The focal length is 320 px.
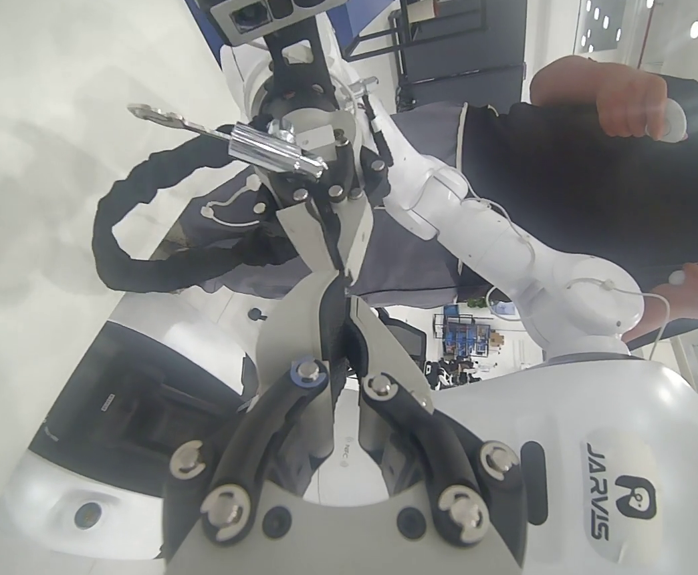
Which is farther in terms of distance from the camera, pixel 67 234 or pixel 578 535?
pixel 67 234

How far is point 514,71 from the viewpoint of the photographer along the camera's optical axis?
12.454 feet

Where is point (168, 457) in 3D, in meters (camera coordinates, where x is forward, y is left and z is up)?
(0.749, 0.445, -0.417)

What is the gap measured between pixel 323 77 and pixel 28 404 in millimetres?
391

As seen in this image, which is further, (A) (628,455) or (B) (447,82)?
(B) (447,82)

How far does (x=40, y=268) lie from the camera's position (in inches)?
11.69

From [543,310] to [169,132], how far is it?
1.884 feet

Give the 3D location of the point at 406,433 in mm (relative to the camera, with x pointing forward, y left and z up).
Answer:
(75, -14, -35)

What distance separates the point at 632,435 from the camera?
10.23 inches

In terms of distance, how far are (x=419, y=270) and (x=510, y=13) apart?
4.39 m

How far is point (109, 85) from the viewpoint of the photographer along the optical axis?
35.9cm

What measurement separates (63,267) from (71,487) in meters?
0.51

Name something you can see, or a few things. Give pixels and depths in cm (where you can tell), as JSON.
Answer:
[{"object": "flat silver key", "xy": [162, 119]}, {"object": "chrome lock", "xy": [275, 149], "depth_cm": 15.9}]

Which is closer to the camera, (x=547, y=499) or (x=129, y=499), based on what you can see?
(x=547, y=499)

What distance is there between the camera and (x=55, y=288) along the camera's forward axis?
309 millimetres

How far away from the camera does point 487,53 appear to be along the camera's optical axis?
147.01 inches

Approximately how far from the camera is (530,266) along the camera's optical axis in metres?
0.45

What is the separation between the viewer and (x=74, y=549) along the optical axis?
551 millimetres
